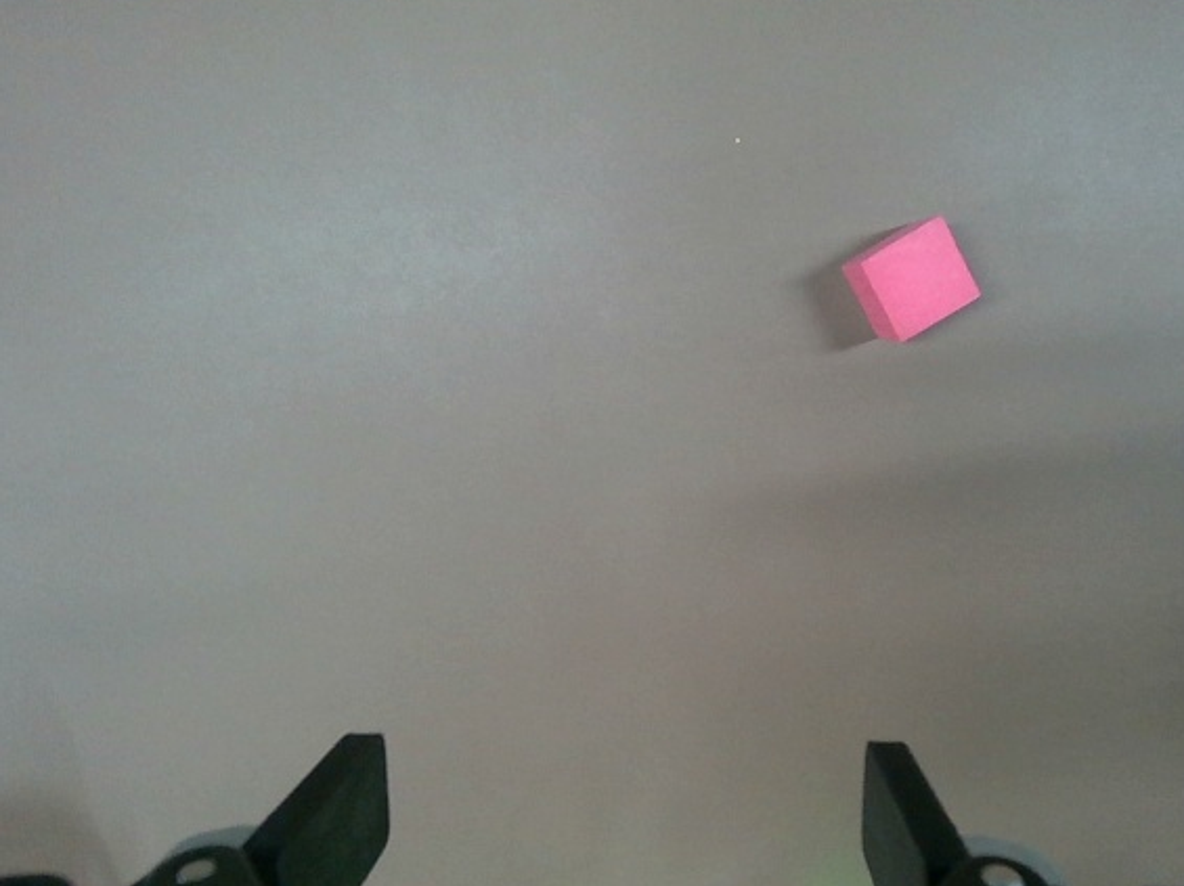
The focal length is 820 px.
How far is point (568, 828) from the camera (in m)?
0.680
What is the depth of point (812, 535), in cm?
62.2
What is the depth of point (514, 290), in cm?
58.1
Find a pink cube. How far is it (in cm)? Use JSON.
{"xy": [910, 281], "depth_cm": 52.2}
